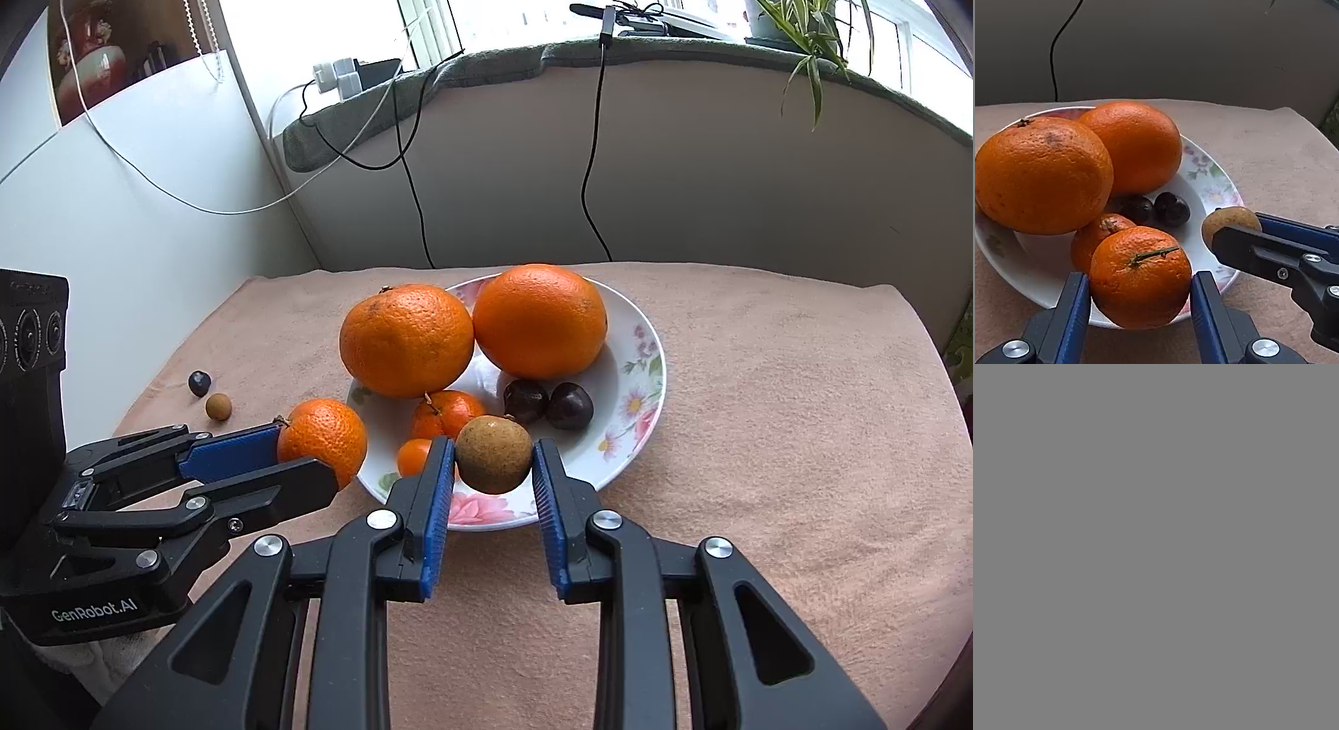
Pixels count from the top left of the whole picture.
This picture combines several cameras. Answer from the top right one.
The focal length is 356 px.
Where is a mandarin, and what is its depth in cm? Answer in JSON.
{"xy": [1142, 275], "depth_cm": 11.0}
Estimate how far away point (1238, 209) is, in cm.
16.6
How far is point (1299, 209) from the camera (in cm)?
30.8
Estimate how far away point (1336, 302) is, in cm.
9.2
